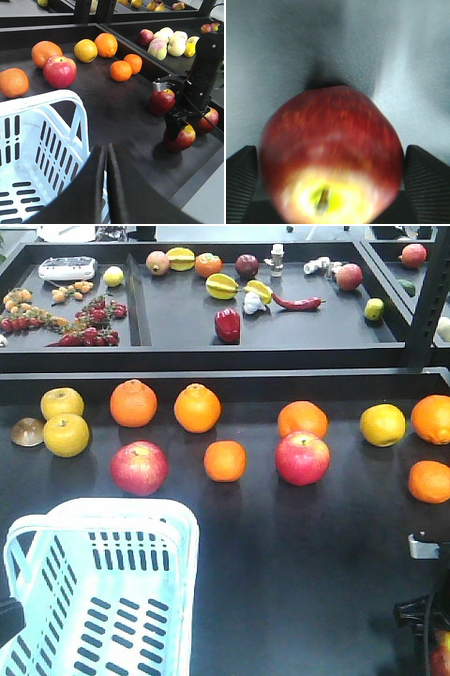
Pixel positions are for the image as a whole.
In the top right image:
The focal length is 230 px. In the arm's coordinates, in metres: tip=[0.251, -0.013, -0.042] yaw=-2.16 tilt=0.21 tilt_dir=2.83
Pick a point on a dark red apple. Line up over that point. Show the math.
Dark red apple: pixel (331, 154)
Spot straight below the gripper: (330, 163)
Gap right in the picture ≈ -0.001 m
Gap up in the picture ≈ 0.021 m
Picture right, in the arm's axes = (cos(yaw), sin(yaw)) = (cos(-2.16), sin(-2.16)) = (-0.556, -0.831)
Picture up, in the arm's axes = (-sin(yaw), cos(yaw)) = (0.831, -0.556)
Move = gap right × picture right + gap up × picture up = -0.001 × (-0.556, -0.831) + 0.021 × (0.831, -0.556) = (0.018, -0.011) m
New position = tip + move = (0.251, -0.013) + (0.018, -0.011) = (0.269, -0.024) m
Length of the move = √(0.018² + (-0.011)²) = 0.021 m
Already lined up (within 0.02 m)? 0.021 ≥ 0.02, so no
